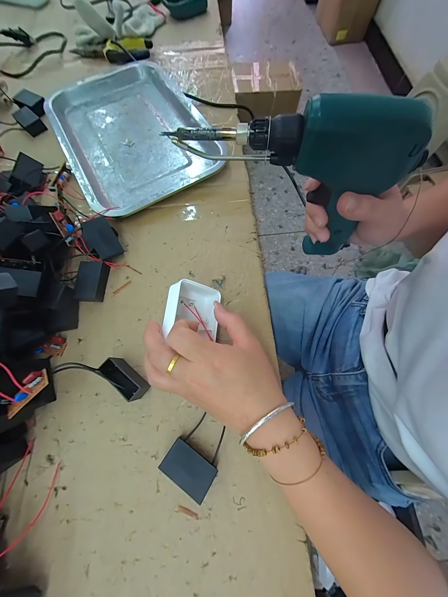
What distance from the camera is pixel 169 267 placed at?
0.912 feet

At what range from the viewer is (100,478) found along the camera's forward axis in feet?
0.683

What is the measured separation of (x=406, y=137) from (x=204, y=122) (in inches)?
11.82

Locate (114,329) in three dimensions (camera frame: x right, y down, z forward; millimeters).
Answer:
(-131, 38, 255)

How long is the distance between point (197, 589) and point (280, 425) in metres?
0.158

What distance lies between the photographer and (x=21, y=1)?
0.489 metres

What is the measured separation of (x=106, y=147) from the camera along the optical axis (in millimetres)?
346

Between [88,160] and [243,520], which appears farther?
[88,160]

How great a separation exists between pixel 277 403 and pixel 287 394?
10.27 inches

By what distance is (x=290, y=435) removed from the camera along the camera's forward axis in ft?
0.560

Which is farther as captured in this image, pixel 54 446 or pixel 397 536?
pixel 54 446

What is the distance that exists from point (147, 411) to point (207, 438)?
69 mm

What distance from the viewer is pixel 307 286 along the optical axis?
16.76 inches

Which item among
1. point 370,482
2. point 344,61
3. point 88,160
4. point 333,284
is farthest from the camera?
point 344,61

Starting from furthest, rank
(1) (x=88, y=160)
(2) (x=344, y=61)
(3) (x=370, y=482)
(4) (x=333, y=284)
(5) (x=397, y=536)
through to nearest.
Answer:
(2) (x=344, y=61) > (4) (x=333, y=284) > (1) (x=88, y=160) > (3) (x=370, y=482) > (5) (x=397, y=536)

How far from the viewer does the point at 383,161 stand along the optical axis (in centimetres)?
15.6

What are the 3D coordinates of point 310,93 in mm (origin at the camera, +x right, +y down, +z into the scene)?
(681, -1621, 1684)

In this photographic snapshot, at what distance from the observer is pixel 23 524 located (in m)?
0.198

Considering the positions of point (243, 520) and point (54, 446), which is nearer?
point (243, 520)

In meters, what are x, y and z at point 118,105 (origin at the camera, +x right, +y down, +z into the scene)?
(-0.189, -0.345, 0.381)

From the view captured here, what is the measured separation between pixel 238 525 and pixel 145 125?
0.543 m

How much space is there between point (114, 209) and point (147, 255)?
0.076 meters

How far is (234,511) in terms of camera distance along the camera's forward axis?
197mm
